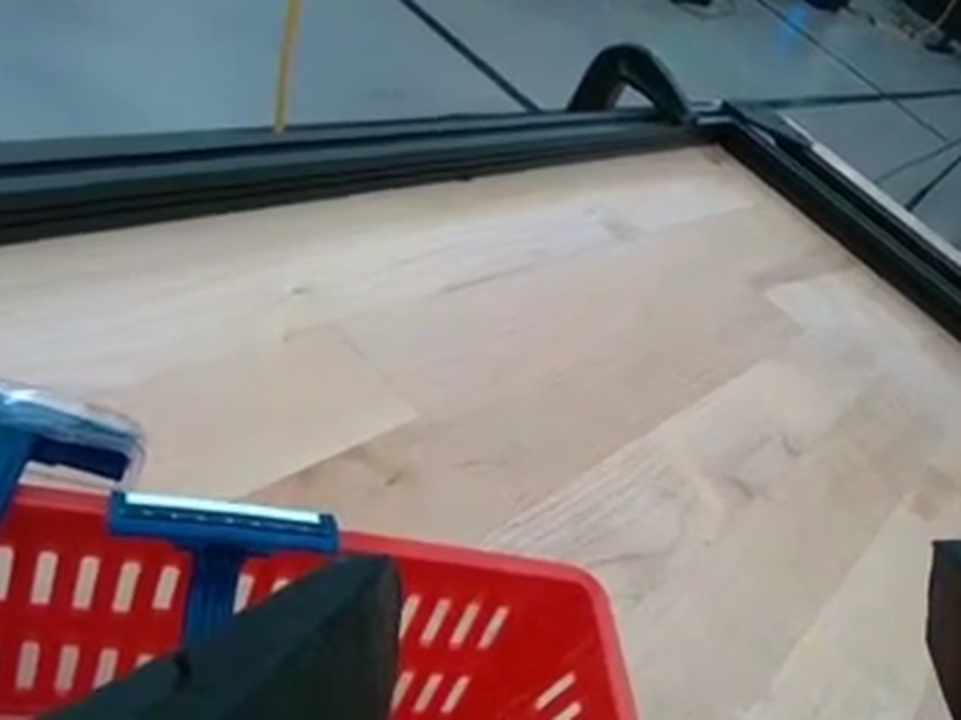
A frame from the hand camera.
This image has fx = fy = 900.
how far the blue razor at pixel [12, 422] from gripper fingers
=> 0.122 m
